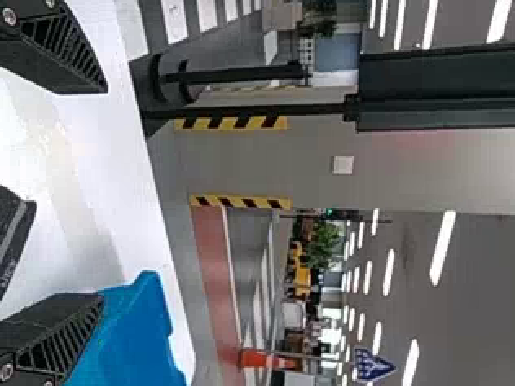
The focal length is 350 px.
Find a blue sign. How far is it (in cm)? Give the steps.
Position in the image: (375, 368)
Endpoints: (356, 364), (395, 364)
Apparent size = 395 - 356 = 39 px
Actual size ~ 52.4 cm
Depth = focal length * actual size / apparent size = 350 * 52.4 / 39 = 470.3 cm
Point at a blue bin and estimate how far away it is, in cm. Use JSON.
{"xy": [126, 362], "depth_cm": 47.6}
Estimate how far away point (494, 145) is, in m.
2.11
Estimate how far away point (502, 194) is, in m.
2.24
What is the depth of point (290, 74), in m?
2.19
